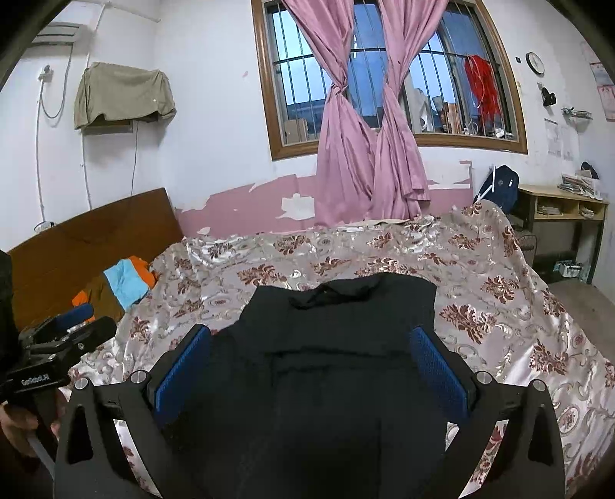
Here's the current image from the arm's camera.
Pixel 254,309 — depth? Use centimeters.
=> I'd say 61.3 centimeters.
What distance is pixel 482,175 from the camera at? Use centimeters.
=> Looks like 114.1 centimeters.
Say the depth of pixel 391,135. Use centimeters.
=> The depth is 115.9 centimeters.
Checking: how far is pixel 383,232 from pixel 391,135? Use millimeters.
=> Estimated: 574 millimeters.
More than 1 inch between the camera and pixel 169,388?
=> yes
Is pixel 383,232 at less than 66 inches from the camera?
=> yes
